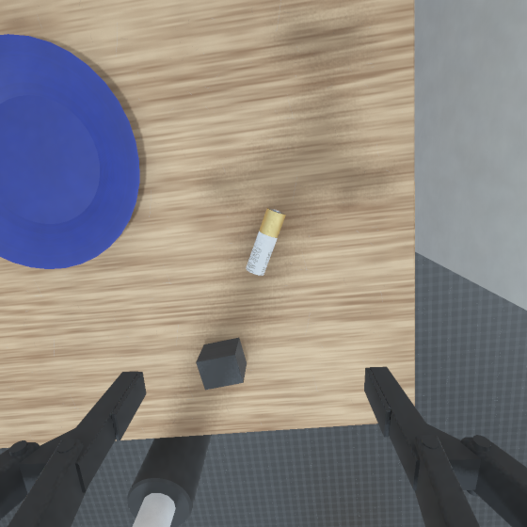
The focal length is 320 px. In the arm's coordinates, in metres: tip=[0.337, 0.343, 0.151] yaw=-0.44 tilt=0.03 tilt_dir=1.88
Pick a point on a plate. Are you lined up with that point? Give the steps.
Plate: at (60, 157)
Where the gripper would land: (268, 261)
Gap right in the image ~ -0.216 m
Gap up in the image ~ 0.116 m
Image right, in the arm's axes = (cos(yaw), sin(yaw)) = (cos(-0.44), sin(-0.44)) = (0.905, -0.426)
Image up, in the arm's axes = (-sin(yaw), cos(yaw)) = (0.426, 0.905)
Move = gap right * image right + gap up * image up = -0.216 * (0.905, -0.426) + 0.116 * (0.426, 0.905) = (-0.146, 0.197) m
New position = tip + move = (0.337, 0.343) + (-0.146, 0.197) = (0.191, 0.540) m
Length of the move = sqrt((-0.146)**2 + 0.197**2) = 0.245 m
Lined up (within 0.02 m)? 0.245 >= 0.02, so no
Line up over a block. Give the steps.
Block: at (222, 363)
Where the gripper would land: (268, 261)
Gap right in the image ~ -0.054 m
Gap up in the image ~ -0.108 m
Image right, in the arm's axes = (cos(yaw), sin(yaw)) = (cos(-0.44), sin(-0.44)) = (0.905, -0.426)
Image up, in the arm's axes = (-sin(yaw), cos(yaw)) = (0.426, 0.905)
Move = gap right * image right + gap up * image up = -0.054 * (0.905, -0.426) + (-0.108) * (0.426, 0.905) = (-0.095, -0.075) m
New position = tip + move = (0.337, 0.343) + (-0.095, -0.075) = (0.242, 0.268) m
Length of the move = sqrt((-0.095)**2 + (-0.075)**2) = 0.121 m
Lined up already (within 0.02 m)? 0.121 >= 0.02, so no
